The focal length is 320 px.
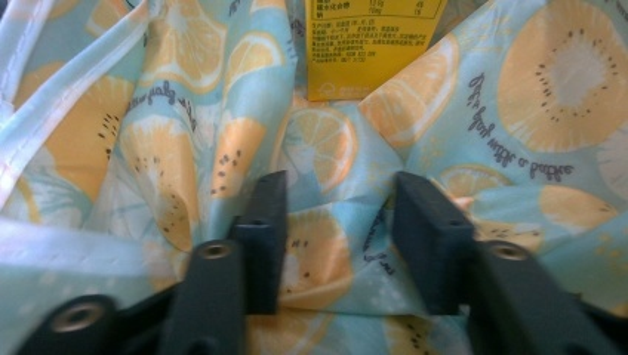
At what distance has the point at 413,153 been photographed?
129 millimetres

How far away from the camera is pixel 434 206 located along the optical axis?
3.20 inches

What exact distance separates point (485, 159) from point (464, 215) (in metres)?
0.058

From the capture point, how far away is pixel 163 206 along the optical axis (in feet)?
0.322

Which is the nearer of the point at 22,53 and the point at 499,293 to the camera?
the point at 499,293

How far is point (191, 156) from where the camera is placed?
0.107 metres

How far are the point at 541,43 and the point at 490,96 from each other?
0.085 ft

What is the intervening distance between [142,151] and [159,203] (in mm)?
21

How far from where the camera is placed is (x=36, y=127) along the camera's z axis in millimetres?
110

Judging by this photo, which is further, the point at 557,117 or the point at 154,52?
the point at 154,52

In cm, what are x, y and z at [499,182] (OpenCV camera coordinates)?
(6.8, 0.2, 11.7)

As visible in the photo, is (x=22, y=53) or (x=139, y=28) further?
(x=139, y=28)

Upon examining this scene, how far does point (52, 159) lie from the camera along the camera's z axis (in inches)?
4.28

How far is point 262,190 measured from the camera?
0.091 metres

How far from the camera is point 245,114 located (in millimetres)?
97

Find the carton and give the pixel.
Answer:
(371, 45)

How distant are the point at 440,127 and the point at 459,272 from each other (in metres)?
0.069

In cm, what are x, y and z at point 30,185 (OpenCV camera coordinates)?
(-9.0, 0.3, 10.2)
